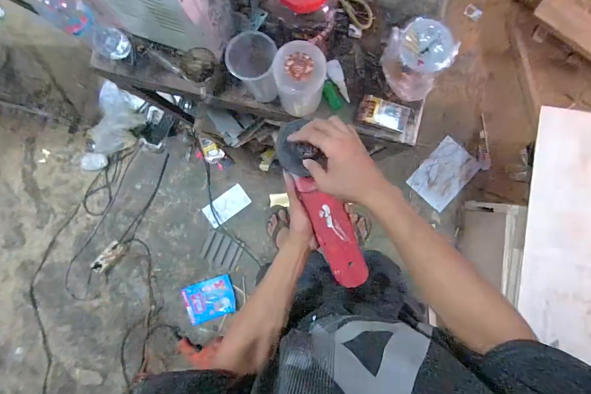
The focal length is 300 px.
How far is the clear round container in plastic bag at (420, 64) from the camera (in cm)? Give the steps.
Opposite edges: (442, 23), (390, 89)
Actual size ≈ 15.9 cm
Size in pixels = √((442 - 390)² + (89 - 23)²) = 84 px
Depth = focal length · actual size / size in pixels = 300 · 15.9 / 84 = 56.8 cm
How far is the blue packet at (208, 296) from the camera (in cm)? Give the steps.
Opposite edges: (185, 308), (235, 292)
Actual size ≈ 23.8 cm
Size in pixels = √((235 - 185)² + (308 - 292)²) = 52 px
Depth = focal length · actual size / size in pixels = 300 · 23.8 / 52 = 137.3 cm
